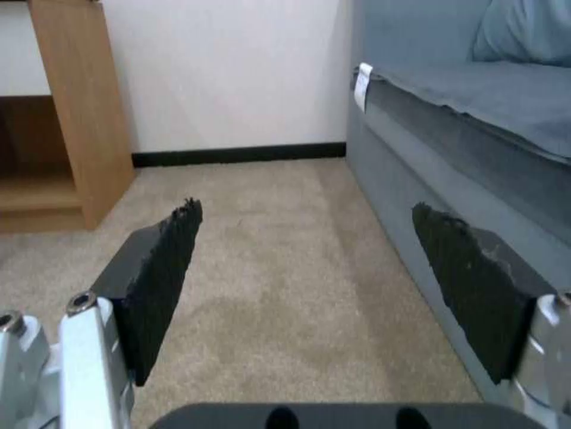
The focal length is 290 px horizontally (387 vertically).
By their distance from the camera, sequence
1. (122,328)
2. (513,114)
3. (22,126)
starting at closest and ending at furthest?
1. (122,328)
2. (513,114)
3. (22,126)

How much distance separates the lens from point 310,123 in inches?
44.98

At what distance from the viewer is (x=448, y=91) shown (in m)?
0.48

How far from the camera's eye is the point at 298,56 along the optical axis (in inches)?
41.95

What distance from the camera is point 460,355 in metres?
0.47

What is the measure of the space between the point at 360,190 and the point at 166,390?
2.383ft

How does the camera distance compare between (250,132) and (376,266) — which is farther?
(250,132)

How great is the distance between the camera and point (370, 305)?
578mm

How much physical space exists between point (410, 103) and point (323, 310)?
350mm

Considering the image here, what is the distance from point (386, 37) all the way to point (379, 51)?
38mm

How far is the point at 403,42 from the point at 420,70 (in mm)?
246

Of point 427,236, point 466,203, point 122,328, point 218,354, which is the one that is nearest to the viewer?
point 122,328

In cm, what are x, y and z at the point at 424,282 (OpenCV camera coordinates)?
(27.1, 10.0, 56.8)

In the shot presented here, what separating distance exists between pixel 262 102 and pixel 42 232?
0.75m

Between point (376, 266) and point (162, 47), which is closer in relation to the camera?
point (376, 266)

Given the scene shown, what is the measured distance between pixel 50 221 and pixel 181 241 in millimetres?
909

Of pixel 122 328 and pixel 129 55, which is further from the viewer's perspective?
pixel 129 55

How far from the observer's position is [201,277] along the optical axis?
0.65 meters

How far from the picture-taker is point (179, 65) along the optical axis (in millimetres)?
1040

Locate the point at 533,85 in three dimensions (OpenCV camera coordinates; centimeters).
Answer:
(37.9, -14.8, 44.3)

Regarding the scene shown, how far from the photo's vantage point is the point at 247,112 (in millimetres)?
1108

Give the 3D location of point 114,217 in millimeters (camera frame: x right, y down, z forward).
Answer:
(-510, 6, 855)

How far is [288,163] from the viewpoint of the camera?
115.0cm
